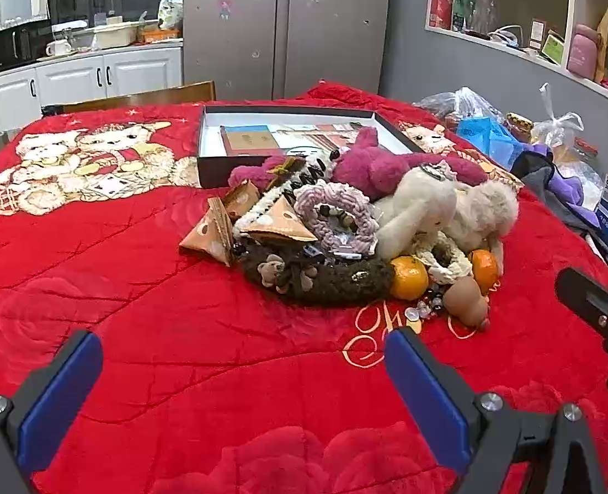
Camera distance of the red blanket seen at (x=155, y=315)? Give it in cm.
~22.9 centimeters.

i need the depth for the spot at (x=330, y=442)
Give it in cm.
~17.6 centimeters.

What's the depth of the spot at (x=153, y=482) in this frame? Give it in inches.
~5.5 inches.

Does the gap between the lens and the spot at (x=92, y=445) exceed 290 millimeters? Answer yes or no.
No.

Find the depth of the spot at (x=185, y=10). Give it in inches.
~41.5 inches.

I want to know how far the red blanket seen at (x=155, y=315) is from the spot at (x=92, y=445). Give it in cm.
~10.9 centimeters.

